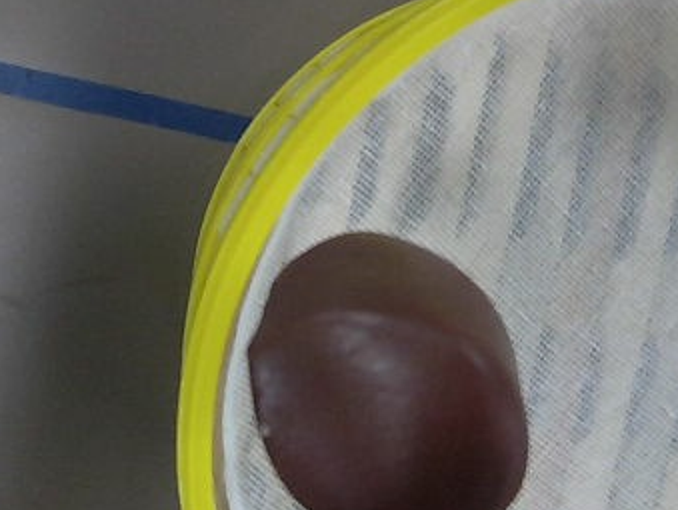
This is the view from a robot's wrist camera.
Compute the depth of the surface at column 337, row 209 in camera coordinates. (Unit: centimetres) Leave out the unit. 23.0
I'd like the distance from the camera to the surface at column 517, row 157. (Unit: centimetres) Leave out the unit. 23.7
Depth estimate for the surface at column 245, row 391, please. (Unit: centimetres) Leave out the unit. 22.1
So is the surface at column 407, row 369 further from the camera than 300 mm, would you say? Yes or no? no
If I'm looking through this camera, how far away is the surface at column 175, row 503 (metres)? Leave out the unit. 0.331
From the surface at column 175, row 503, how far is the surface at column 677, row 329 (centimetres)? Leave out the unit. 18.2
